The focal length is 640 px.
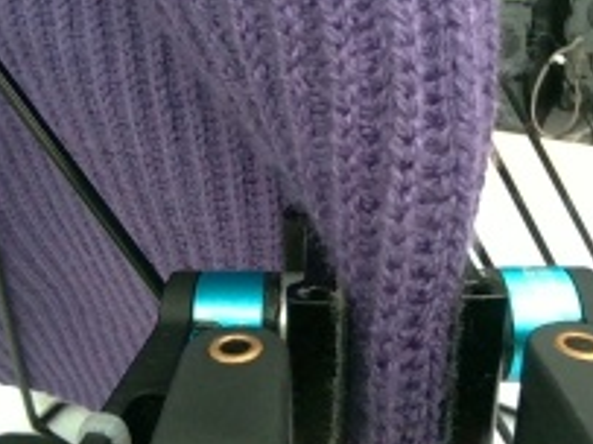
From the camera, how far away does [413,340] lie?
0.277 feet

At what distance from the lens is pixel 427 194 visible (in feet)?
0.254

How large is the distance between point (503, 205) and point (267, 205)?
242 mm

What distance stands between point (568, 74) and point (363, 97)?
164.7 centimetres

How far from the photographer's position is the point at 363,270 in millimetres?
85

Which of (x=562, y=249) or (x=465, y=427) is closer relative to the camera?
(x=465, y=427)

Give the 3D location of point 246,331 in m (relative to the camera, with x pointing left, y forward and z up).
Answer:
(0.006, 0.076, -0.013)

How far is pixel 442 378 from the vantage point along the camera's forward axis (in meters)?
0.087

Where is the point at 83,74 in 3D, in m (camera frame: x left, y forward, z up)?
(0.036, 0.109, 0.025)

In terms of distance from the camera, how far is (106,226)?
0.423ft

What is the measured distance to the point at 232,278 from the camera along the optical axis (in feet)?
0.300

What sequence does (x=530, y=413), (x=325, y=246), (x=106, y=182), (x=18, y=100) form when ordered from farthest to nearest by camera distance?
(x=106, y=182), (x=18, y=100), (x=325, y=246), (x=530, y=413)

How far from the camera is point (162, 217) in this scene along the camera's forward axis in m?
0.128

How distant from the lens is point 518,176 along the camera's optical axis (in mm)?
356

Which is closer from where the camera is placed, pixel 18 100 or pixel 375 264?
pixel 375 264

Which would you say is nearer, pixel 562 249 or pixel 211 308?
pixel 211 308

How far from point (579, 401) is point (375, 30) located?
0.045m

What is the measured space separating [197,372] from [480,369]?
0.133 ft

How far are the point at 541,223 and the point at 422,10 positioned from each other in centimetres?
26.8

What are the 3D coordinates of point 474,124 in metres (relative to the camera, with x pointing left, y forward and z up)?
(-0.021, 0.075, 0.012)

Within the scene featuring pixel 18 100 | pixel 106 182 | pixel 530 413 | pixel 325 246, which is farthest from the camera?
pixel 106 182

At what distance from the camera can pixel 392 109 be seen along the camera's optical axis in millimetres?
75
